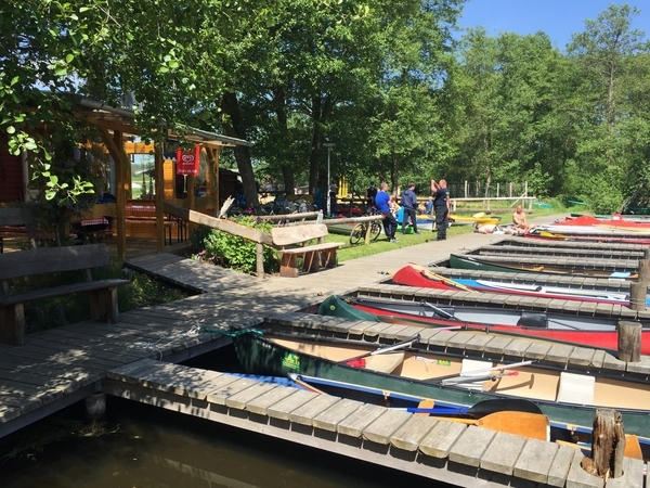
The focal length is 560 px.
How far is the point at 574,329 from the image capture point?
7.16 m

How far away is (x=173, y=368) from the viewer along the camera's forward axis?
5406 millimetres

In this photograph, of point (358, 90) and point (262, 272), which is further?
point (358, 90)

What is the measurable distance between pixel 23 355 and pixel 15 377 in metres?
0.67

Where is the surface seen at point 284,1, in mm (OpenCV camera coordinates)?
(-1229, -7326, 17062)

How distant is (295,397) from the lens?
473cm

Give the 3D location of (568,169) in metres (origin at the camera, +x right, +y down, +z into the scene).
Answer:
(20.53, -6.26, 47.59)

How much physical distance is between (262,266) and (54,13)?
6400 millimetres

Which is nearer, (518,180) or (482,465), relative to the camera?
(482,465)

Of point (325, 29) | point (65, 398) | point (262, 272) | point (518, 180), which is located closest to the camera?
point (65, 398)

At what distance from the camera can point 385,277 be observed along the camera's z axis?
10.6 meters

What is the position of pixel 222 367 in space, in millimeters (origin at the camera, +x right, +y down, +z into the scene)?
(-1308, 1571, 7207)

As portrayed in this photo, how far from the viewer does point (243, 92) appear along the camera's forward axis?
848 inches

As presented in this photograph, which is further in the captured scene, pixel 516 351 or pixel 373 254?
pixel 373 254

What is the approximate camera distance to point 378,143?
2645 cm

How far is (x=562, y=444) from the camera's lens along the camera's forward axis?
425cm

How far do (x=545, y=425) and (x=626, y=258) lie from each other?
1100 cm

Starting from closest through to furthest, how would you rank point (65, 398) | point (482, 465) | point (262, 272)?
point (482, 465) < point (65, 398) < point (262, 272)

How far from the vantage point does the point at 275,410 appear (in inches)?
175

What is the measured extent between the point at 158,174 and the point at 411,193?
9812 millimetres

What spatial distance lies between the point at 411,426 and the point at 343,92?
20.2m

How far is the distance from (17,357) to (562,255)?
12679mm

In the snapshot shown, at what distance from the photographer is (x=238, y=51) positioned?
59.7 feet
